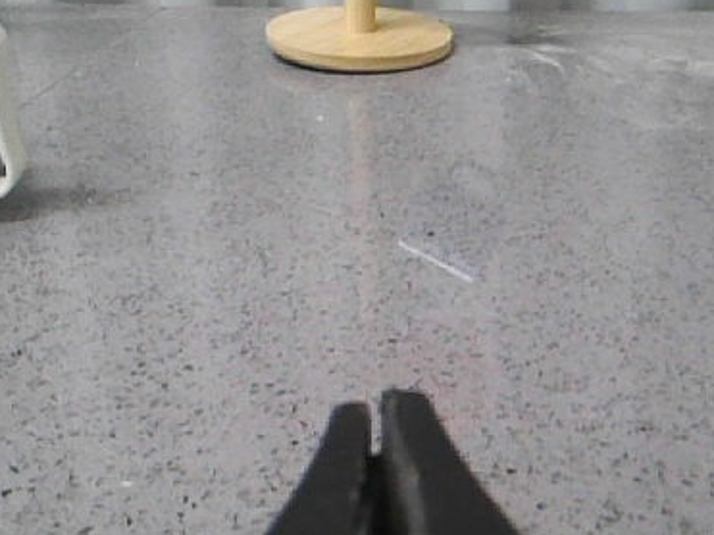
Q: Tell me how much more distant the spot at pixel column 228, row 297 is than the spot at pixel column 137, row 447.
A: 73 mm
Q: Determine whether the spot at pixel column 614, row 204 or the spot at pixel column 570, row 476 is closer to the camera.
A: The spot at pixel column 570, row 476
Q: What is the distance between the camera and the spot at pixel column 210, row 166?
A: 450 mm
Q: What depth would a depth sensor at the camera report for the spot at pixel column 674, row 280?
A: 344 mm
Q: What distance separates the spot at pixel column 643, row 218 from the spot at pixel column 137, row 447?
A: 231 mm
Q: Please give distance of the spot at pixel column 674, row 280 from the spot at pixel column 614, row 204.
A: 68 mm
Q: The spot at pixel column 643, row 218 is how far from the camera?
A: 392 mm
